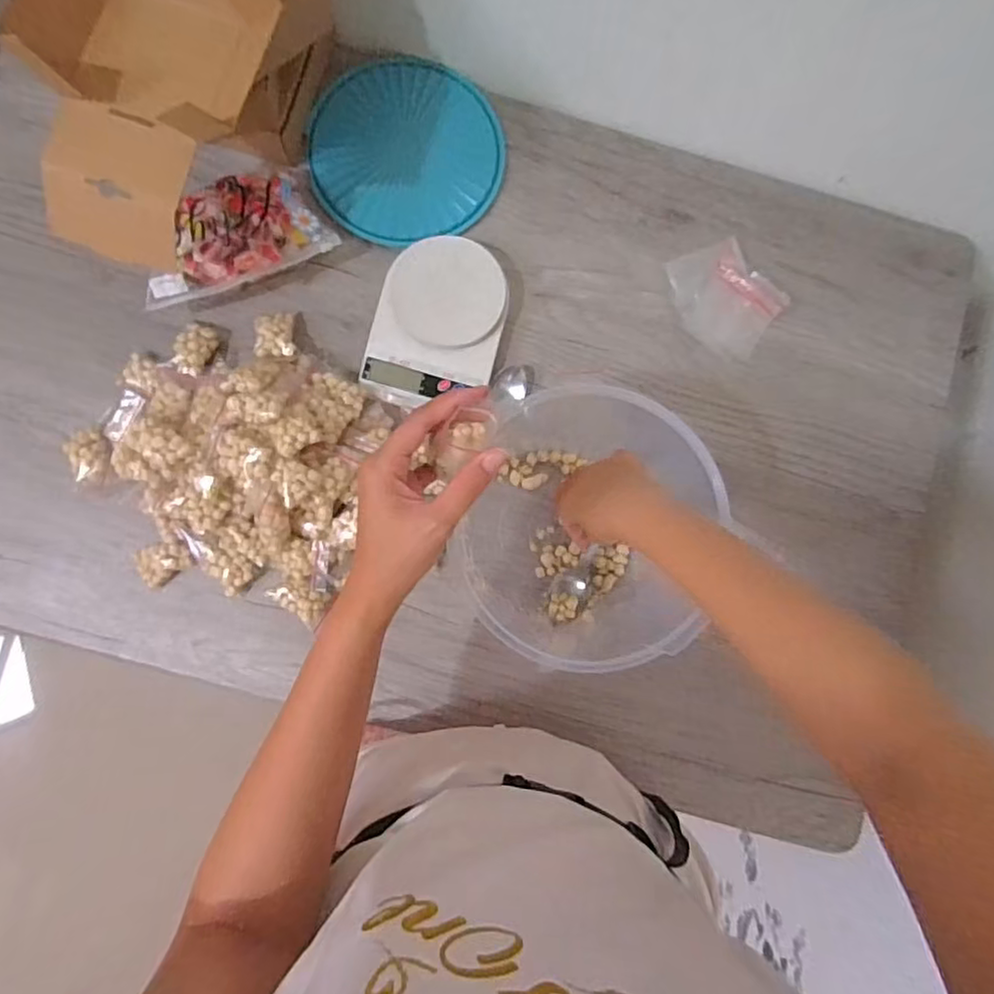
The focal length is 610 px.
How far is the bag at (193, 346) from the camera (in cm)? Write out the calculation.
Edges: (196, 322), (196, 376)
Physical size ≈ 5.4 cm
Size in the image = 376 − 322 = 54 px
Depth = focal length × physical size ÷ size in the image = 610 × 5.4 ÷ 54 = 61.0 cm
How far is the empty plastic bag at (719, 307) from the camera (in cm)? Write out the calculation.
Edges: (668, 262), (751, 354)
Physical size ≈ 13.2 cm
Size in the image = √((751 − 668)² + (354 − 262)²) = 124 px
Depth = focal length × physical size ÷ size in the image = 610 × 13.2 ÷ 124 = 64.9 cm
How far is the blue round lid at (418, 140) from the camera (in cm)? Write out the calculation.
Edges: (306, 152), (507, 152)
Physical size ≈ 21.3 cm
Size in the image = 507 − 306 = 201 px
Depth = focal length × physical size ÷ size in the image = 610 × 21.3 ÷ 201 = 64.6 cm
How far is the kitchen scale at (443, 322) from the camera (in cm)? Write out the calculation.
Edges: (457, 236), (415, 407)
Physical size ≈ 18.0 cm
Size in the image = √((457 − 415)² + (407 − 236)²) = 176 px
Depth = focal length × physical size ÷ size in the image = 610 × 18.0 ÷ 176 = 62.4 cm
